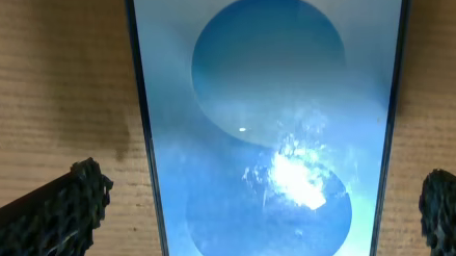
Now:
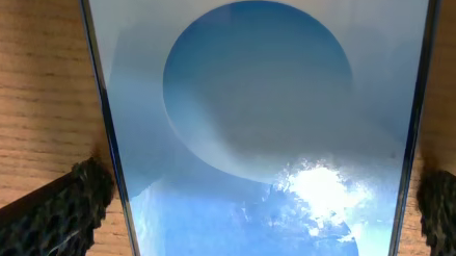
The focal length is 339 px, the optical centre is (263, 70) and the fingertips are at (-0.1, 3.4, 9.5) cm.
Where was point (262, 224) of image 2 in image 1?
[270, 185]
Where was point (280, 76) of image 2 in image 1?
[288, 55]
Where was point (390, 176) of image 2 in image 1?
[375, 138]
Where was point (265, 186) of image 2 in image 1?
[274, 151]
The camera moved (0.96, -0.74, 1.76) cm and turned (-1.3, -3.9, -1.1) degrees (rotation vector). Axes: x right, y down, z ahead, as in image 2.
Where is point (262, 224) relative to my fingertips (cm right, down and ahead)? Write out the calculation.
Same point in image 1: (270, 185)
Lens distortion: small
Corrected for the turn = (270, 185) rotated by (1.3, 3.9, 1.1) degrees = (291, 177)
Parallax in y = 177 - 224 = -47 px
Pixels from centre = 177 - 70 = 107 px
Depth = (focal length * move down - pixels from centre * move ahead) / parallax = (339 * (-0.74) - 107 * 1.76) / (-47) = (-250.86 - 188.32) / (-47) = -439.18 / (-47) = 9.3 cm
Right of the camera = (x - centre x) * depth / focal length = (262 - 263) * 9.3 / 339 = 0.0 cm
Down from the camera = (y - centre y) * depth / focal length = (224 - 70) * 9.3 / 339 = 4.2 cm
From the fingertips = (right, down, depth) - fingertips = (0.0, 4.2, 9.3) - (-0.1, 3.4, 9.5) = (0.1, 0.8, -0.2) cm
Would closing now pinch that exact spot? yes
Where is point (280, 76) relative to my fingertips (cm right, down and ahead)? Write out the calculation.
Same point in image 1: (288, 55)
Lens distortion: small
Corrected for the turn = (288, 55) rotated by (1.3, 3.9, 1.1) degrees = (312, 48)
Parallax in x = 312 - 280 = 32 px
Pixels from centre = 312 - 263 = 49 px
Depth = (focal length * move right - pixels from centre * move ahead) / parallax = (339 * 0.96 - 49 * 1.76) / 32 = (325.44 - 86.24) / 32 = 239.2 / 32 = 7.5 cm
Right of the camera = (x - centre x) * depth / focal length = (280 - 263) * 7.5 / 339 = 0.4 cm
Down from the camera = (y - centre y) * depth / focal length = (76 - 70) * 7.5 / 339 = 0.1 cm
From the fingertips = (right, down, depth) - fingertips = (0.4, 0.1, 7.5) - (-0.1, 3.4, 9.5) = (0.5, -3.3, -2.0) cm
Would closing now pinch that exact spot? no
